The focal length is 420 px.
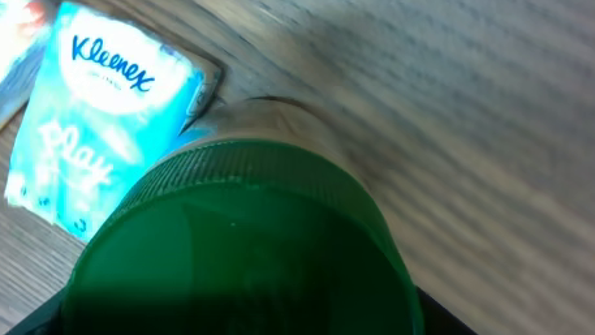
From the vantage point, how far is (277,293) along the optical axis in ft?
0.22

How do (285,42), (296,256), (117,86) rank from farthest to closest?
(285,42) → (117,86) → (296,256)

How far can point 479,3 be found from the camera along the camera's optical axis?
14.3 centimetres

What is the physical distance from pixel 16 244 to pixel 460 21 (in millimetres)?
196

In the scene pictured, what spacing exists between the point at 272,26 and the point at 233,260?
0.10m

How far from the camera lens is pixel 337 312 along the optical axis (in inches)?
2.73

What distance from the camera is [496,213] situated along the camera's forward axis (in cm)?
15.9

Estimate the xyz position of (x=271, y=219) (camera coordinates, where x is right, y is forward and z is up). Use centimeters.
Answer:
(-0.4, 6.5, -0.8)

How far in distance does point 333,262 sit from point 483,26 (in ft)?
0.37

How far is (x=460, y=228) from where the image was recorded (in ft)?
0.53

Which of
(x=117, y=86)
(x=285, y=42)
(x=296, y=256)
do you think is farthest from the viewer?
(x=285, y=42)

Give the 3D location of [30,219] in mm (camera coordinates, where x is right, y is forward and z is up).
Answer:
(-113, 169, -22)

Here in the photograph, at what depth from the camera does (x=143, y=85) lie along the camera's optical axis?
5.01 inches

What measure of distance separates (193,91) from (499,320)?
0.460 feet

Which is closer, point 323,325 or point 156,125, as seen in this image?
point 323,325

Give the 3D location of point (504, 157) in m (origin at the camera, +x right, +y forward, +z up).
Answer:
(0.071, 0.154, 0.004)

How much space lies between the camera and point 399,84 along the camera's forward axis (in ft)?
0.49

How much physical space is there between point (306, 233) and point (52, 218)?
0.11 meters

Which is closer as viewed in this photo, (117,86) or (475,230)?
(117,86)

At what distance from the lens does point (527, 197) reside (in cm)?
15.7

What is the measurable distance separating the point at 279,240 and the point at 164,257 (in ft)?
0.06

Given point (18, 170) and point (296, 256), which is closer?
point (296, 256)

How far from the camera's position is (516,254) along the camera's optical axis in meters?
0.16
